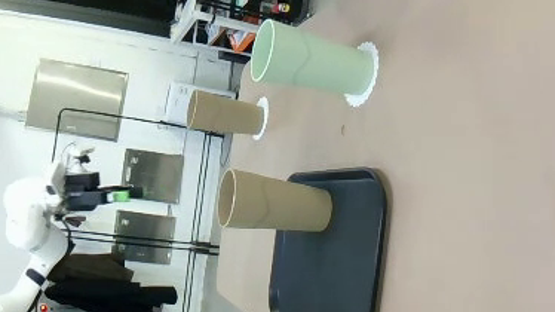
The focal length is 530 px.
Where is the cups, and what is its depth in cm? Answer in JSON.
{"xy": [307, 64], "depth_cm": 68.8}
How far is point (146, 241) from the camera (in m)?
4.570
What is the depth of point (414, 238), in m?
0.599
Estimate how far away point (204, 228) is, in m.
4.748
